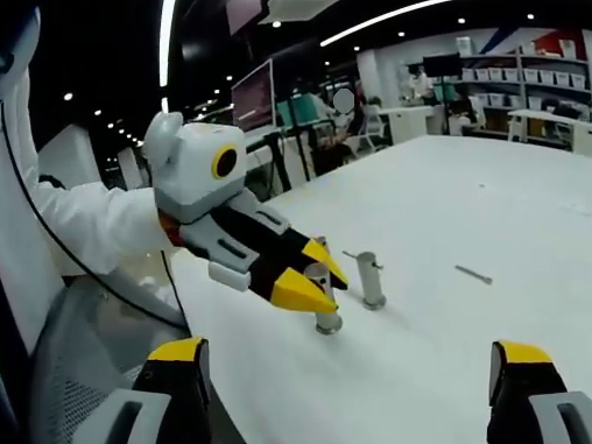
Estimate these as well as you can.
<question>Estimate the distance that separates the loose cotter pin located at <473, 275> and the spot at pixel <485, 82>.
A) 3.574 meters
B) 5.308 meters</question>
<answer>B</answer>
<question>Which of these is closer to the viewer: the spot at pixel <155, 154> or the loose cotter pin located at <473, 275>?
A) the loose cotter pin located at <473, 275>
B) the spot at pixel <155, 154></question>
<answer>B</answer>
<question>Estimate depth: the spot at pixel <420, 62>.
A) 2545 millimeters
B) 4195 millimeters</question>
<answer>B</answer>
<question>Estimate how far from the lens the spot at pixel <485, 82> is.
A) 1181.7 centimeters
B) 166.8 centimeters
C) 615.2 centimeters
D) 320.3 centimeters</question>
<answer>D</answer>
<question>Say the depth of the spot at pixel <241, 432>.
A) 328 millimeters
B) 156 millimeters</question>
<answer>B</answer>
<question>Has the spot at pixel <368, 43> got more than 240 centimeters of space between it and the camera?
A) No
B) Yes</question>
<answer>B</answer>
